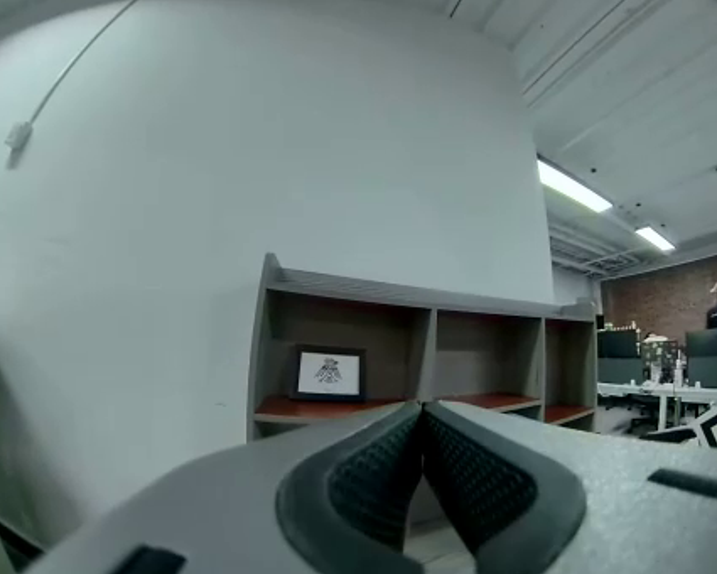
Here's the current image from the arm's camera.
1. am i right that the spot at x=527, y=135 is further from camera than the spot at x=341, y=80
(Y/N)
Y
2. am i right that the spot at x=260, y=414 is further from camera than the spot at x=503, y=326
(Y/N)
N
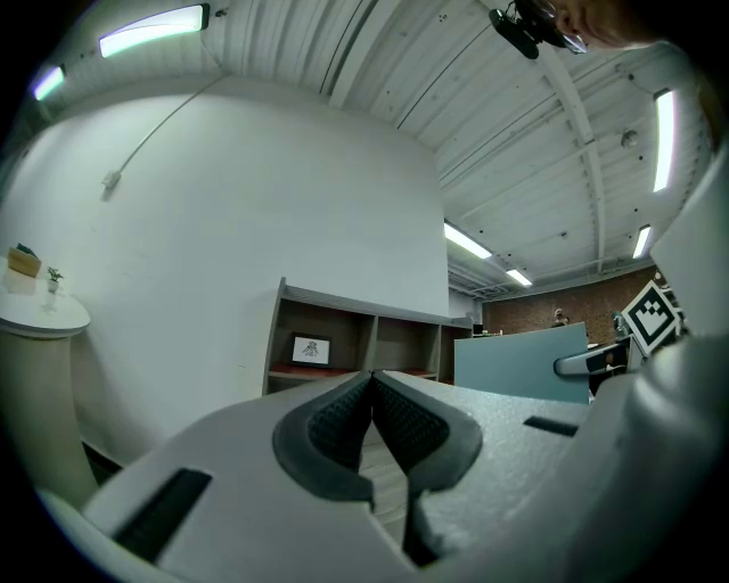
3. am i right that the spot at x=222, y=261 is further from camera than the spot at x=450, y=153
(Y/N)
N
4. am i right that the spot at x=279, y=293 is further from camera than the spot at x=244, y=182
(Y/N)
N
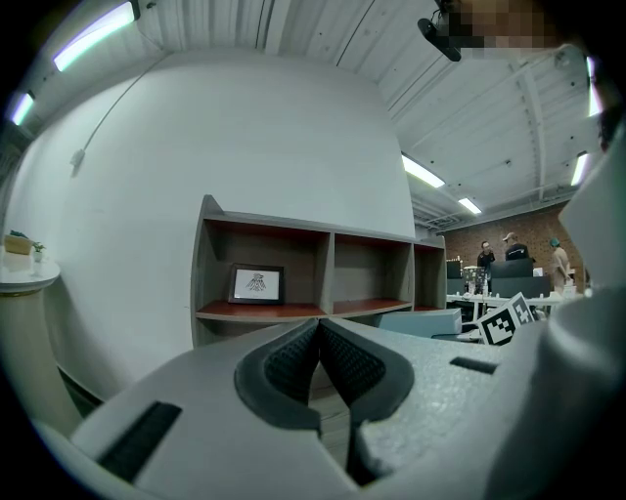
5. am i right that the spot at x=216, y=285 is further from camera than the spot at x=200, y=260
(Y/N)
Y
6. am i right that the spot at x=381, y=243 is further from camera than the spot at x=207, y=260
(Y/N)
Y
